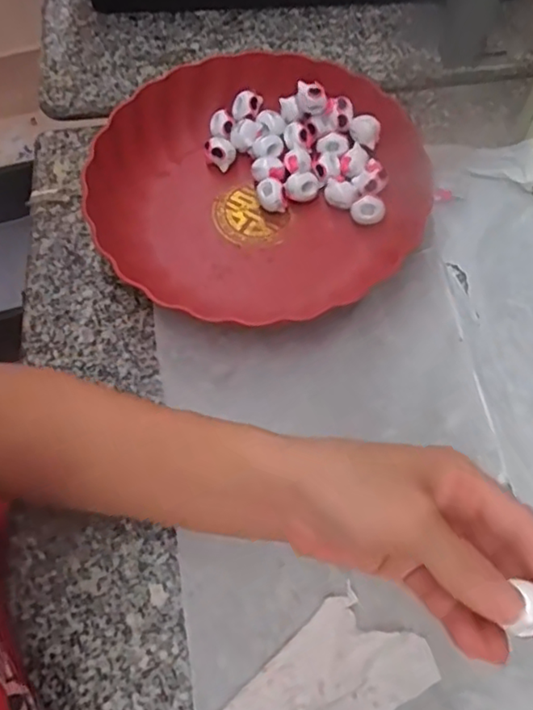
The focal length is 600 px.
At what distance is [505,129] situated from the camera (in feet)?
1.686

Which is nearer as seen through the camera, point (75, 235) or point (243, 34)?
point (75, 235)

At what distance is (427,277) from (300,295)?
9.6 cm

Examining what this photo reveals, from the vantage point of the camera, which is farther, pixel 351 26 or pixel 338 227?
pixel 351 26

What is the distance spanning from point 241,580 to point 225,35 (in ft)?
1.576

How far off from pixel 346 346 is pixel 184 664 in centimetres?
22.1

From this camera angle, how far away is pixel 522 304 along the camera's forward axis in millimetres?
435

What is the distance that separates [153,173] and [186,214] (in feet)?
0.147

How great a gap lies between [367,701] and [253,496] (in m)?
0.147

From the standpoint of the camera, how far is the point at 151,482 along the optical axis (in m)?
0.300

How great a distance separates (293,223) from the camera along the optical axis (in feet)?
1.545

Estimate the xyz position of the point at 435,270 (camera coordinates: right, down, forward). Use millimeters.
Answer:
(125, -62, 441)

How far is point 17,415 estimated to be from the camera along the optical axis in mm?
317

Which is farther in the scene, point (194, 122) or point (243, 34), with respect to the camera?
point (243, 34)

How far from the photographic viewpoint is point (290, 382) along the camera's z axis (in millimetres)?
415

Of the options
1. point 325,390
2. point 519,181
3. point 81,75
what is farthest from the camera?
point 81,75

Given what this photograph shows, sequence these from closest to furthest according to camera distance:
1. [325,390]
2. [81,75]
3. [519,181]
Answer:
[325,390], [519,181], [81,75]

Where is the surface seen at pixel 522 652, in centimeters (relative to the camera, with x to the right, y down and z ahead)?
(14.2, 16.5, 33.8)

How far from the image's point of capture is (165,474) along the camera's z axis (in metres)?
0.296

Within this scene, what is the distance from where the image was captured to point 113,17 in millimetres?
568

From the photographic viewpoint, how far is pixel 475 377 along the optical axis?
40.4 centimetres

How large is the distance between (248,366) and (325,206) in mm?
148

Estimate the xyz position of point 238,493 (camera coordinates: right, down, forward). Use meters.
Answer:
(-0.013, 0.063, 0.278)
